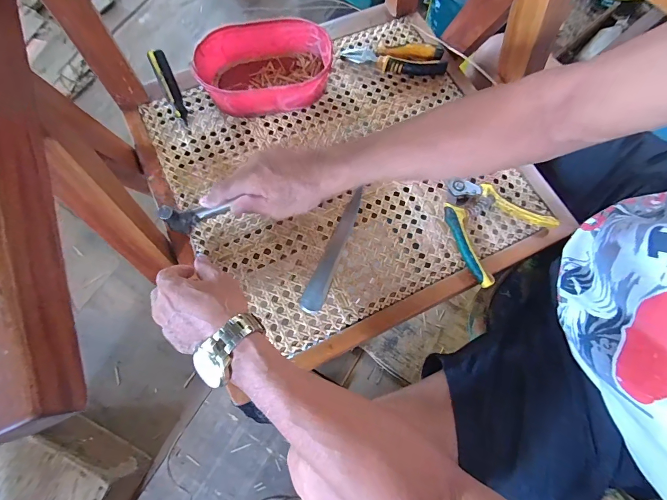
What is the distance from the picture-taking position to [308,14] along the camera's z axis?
120.8 centimetres

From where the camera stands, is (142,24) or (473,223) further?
(142,24)

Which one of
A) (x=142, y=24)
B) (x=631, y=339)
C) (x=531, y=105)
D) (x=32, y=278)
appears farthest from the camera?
(x=142, y=24)

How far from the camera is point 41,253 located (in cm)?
20.0

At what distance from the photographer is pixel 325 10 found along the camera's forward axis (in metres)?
1.20

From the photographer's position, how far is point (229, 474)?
78.2 cm

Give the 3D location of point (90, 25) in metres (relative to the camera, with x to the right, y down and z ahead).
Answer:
(-0.286, -0.264, 0.409)

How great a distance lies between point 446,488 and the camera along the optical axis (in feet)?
0.96

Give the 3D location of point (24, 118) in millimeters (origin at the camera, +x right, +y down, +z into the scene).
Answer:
(-228, -97, 257)

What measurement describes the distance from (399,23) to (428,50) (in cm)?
8.2

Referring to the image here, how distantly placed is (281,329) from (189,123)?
32.9cm

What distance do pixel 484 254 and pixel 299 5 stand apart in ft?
3.78

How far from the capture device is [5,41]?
0.27 metres

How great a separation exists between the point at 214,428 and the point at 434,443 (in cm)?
64.9

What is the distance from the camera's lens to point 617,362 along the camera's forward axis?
0.27 m

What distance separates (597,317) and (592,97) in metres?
0.19

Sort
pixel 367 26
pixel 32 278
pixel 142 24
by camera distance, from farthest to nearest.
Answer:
pixel 142 24
pixel 367 26
pixel 32 278

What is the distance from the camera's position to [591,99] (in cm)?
27.0

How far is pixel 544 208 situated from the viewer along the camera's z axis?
48.1cm

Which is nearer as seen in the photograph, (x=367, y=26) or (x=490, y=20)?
(x=490, y=20)

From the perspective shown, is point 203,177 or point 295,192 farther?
point 203,177

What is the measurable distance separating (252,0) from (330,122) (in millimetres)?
983

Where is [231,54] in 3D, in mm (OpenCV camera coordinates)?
(-157, -302, 537)
